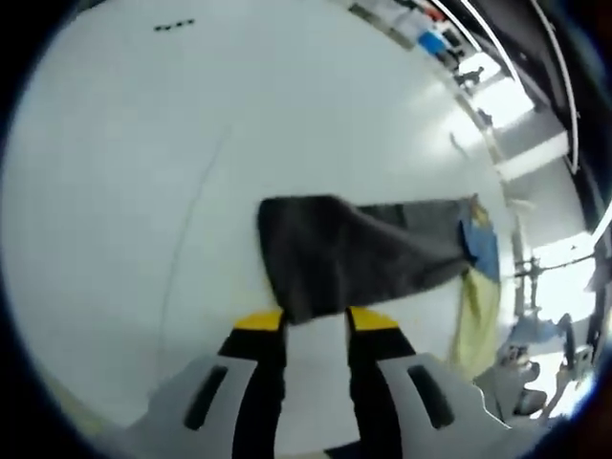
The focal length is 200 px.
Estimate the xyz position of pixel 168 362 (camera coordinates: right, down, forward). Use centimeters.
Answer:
(-9.3, 8.9, 8.2)

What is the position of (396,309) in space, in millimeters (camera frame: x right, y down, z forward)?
(82, 84, 177)

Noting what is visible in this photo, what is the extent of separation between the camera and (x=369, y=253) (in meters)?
0.168

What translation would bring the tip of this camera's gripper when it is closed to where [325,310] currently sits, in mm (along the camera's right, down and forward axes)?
(11, 13, 16)

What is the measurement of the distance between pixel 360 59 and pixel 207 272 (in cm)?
42.4

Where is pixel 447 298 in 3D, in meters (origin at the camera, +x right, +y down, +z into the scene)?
(0.187, 0.105, 0.227)

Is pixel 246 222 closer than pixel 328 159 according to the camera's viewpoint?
Yes

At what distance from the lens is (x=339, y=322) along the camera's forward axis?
14.6 centimetres

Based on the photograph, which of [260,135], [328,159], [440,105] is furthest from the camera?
[440,105]

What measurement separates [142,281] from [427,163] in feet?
1.235

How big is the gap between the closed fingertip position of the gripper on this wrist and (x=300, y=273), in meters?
0.022

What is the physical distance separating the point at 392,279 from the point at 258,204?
0.137m

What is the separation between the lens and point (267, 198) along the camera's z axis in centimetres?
14.3

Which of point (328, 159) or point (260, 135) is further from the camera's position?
point (328, 159)

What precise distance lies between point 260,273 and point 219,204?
5.4 cm

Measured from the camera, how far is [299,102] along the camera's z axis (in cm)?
18.4

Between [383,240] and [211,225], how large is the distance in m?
0.143

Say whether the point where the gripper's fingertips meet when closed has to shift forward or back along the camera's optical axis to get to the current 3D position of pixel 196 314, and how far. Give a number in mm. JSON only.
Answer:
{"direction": "back", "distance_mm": 22}

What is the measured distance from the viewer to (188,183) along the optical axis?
0.390ft

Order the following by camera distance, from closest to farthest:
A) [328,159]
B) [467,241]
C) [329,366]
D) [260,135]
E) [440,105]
[329,366]
[260,135]
[328,159]
[467,241]
[440,105]

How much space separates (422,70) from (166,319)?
992mm

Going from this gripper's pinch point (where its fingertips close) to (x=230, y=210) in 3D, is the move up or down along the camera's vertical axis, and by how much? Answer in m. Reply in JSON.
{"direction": "up", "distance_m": 0.059}

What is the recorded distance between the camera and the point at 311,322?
136 mm

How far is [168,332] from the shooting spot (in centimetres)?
8.9

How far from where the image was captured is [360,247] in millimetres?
165

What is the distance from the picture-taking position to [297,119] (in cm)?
17.6

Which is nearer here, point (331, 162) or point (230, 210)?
point (230, 210)
